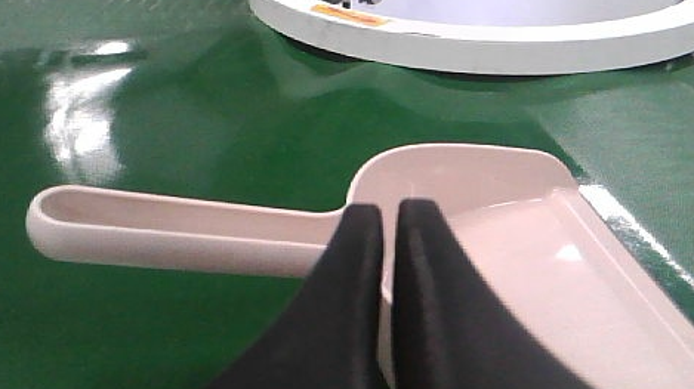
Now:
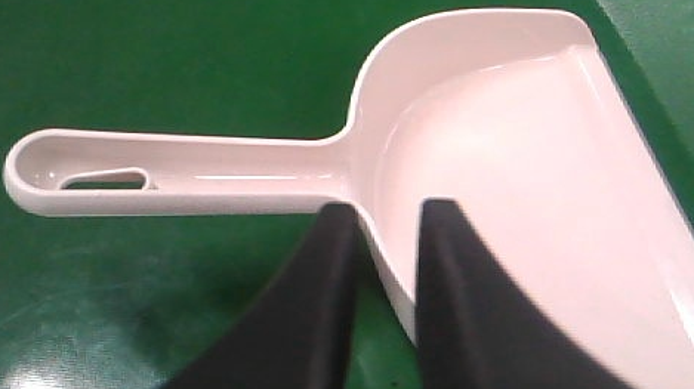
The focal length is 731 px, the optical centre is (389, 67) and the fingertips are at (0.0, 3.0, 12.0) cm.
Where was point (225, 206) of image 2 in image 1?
[227, 257]
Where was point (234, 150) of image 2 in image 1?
[237, 219]
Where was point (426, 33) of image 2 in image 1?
[416, 160]
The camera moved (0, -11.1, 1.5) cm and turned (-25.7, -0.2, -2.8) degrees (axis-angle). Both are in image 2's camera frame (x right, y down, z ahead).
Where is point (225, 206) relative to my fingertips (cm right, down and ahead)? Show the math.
In image 1: (227, 257)
Lens distortion: small
Corrected for the turn = (227, 257) rotated by (25.7, 0.2, 2.8) degrees = (231, -85)
Disparity in y = -85 − 206 = -291 px
Pixels from centre = -85 − 67 = -152 px
Depth = (focal length × move down − pixels from centre × move ahead) / disparity = (731 × (-11.1) − (-152) × 1.5) / (-291) = (-8114.1 − (-228)) / (-291) = -7886.1 / (-291) = 27.1 cm
Right of the camera = (x − centre x) × depth / focal length = (225 − 389) × 27.1 / 731 = -6.1 cm
Down from the camera = (y − centre y) × depth / focal length = (206 − 67) × 27.1 / 731 = 5.2 cm
From the fingertips = (right, down, depth) − fingertips = (-6.1, 5.2, 27.1) − (0.0, 3.0, 12.0) = (-6.1, 2.2, 15.1) cm
Would closing now pinch that exact spot? no
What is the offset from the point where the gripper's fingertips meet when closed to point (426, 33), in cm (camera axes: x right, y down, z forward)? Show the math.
In image 1: (416, 160)
Lens distortion: small
Corrected for the turn = (416, 160) rotated by (25.7, 0.2, 2.8) degrees = (423, -175)
Disparity in y = -175 − 33 = -208 px
Pixels from centre = -175 − 67 = -242 px
Depth = (focal length × move down − pixels from centre × move ahead) / disparity = (731 × (-11.1) − (-242) × 1.5) / (-208) = (-8114.1 − (-363)) / (-208) = -7751.1 / (-208) = 37.3 cm
Right of the camera = (x − centre x) × depth / focal length = (426 − 389) × 37.3 / 731 = 1.9 cm
Down from the camera = (y − centre y) × depth / focal length = (33 − 67) × 37.3 / 731 = -1.7 cm
From the fingertips = (right, down, depth) − fingertips = (1.9, -1.7, 37.3) − (0.0, 3.0, 12.0) = (1.9, -4.7, 25.3) cm
Would closing now pinch that exact spot? no
